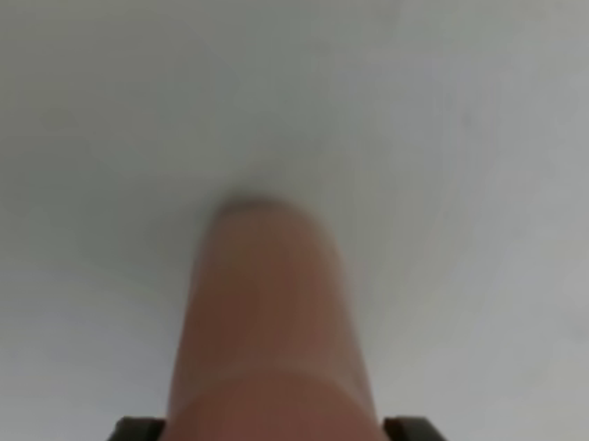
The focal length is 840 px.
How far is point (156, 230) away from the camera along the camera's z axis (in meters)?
0.156

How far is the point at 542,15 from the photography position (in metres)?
0.151

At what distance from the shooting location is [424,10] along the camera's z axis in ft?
0.489

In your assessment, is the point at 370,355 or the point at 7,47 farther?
the point at 370,355

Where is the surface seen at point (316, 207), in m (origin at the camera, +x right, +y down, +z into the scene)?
(0.004, -0.002, 0.158)

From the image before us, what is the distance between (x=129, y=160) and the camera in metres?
0.152

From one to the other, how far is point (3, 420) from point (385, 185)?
0.087 metres

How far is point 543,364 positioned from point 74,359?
0.093 meters

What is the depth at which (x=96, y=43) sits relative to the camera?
146 millimetres

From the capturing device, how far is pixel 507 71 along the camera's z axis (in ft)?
0.505

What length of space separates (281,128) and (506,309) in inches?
2.25

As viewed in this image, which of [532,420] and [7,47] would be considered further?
[532,420]

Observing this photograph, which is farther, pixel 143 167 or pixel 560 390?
pixel 560 390

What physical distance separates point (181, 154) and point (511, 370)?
7.9 cm

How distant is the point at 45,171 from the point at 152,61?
2.8cm

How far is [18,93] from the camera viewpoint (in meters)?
0.147

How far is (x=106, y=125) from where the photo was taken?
0.150 metres

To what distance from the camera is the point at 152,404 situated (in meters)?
0.165

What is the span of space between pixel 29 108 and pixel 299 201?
0.051 m

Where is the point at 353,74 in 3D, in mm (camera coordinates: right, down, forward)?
(10, -26, 152)

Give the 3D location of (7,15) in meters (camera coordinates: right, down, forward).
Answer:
(-0.049, -0.035, 0.143)
